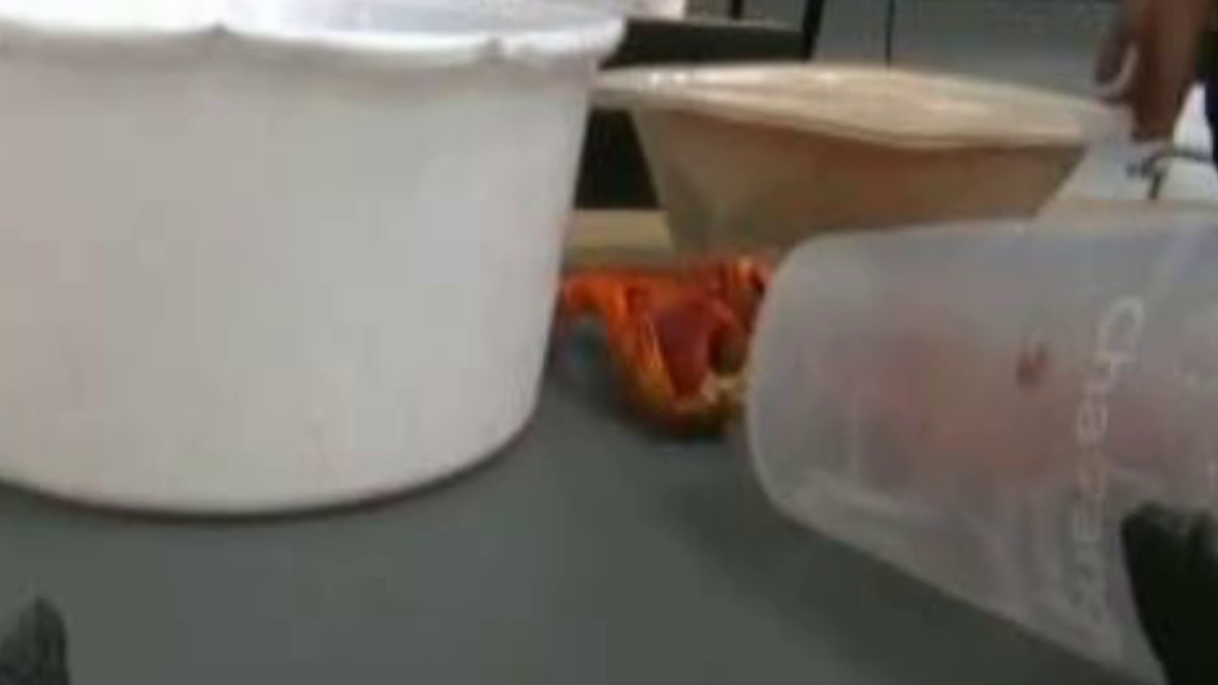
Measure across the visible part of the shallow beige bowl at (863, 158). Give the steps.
True size ≈ 16.6 cm
Edges: (644, 158), (1082, 158)
Size in the image = 1082 - 644 = 438 px
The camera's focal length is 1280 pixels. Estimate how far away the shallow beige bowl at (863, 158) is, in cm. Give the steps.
Depth = focal length × true size / size in the image = 1280 × 16.6 / 438 = 48.5 cm
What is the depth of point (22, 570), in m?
0.29
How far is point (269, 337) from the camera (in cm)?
30.1
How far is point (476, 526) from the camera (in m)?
0.33
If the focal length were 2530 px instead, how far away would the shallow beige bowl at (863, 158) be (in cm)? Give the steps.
Depth = focal length × true size / size in the image = 2530 × 16.6 / 438 = 95.9 cm
